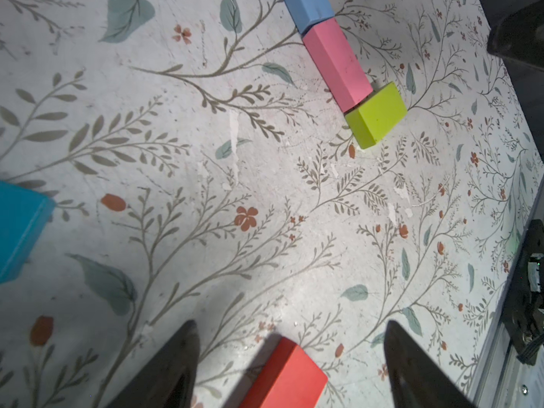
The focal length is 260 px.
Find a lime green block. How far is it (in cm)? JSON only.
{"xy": [376, 116], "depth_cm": 20.3}
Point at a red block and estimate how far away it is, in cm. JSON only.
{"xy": [284, 393], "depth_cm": 12.5}
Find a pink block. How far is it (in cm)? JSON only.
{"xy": [330, 50], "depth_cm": 18.7}
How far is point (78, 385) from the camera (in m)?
0.097
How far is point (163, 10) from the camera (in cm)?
14.0
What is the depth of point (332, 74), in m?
0.193
